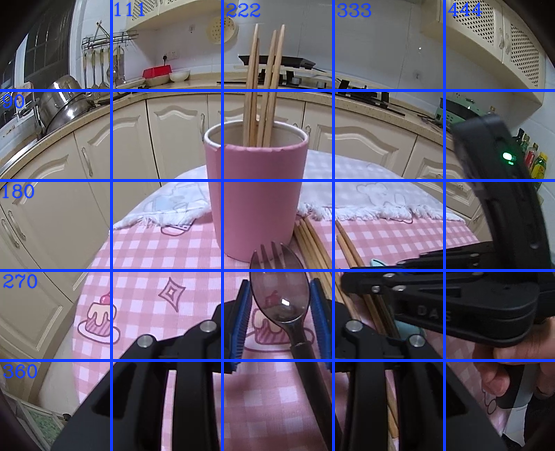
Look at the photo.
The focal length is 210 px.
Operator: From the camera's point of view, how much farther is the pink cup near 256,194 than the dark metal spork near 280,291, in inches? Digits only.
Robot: 0.9
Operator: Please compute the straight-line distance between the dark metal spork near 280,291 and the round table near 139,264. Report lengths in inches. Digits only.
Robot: 6.0
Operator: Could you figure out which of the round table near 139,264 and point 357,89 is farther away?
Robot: point 357,89
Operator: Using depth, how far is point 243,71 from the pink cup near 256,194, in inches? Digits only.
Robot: 54.2
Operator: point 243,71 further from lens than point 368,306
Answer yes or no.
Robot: yes
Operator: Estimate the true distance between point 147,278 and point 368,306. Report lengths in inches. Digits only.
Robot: 8.0
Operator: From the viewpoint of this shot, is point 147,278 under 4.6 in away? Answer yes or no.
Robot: no
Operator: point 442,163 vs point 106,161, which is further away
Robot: point 106,161
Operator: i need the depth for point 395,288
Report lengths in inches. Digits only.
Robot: 4.2
